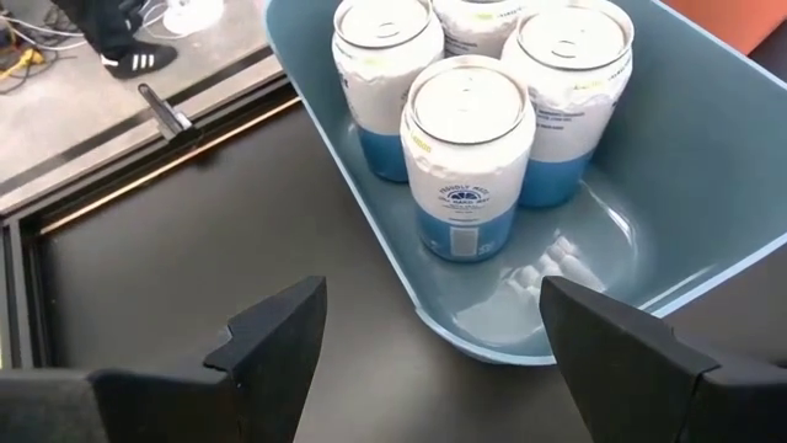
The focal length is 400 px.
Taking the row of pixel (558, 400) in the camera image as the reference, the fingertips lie above it.
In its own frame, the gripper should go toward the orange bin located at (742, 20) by 24 centimeters to the right and 10 centimeters up.
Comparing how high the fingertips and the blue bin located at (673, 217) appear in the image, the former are lower.
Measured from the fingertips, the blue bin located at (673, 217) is 21 centimeters away.
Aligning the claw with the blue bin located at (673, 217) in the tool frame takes 16 centimeters to the right and 2 centimeters down.
